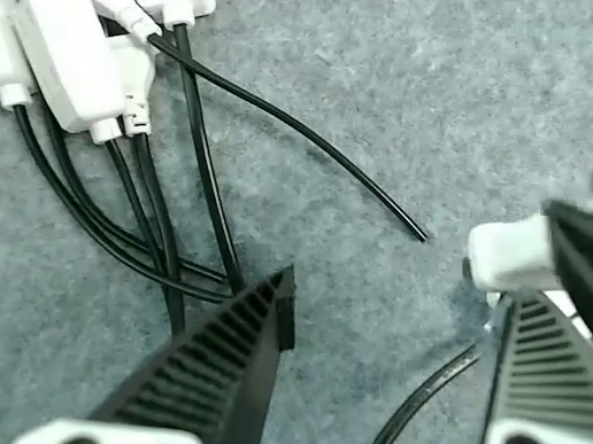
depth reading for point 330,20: 21 centimetres
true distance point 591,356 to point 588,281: 2 centimetres
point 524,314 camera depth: 10 centimetres
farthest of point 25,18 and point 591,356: Point 25,18
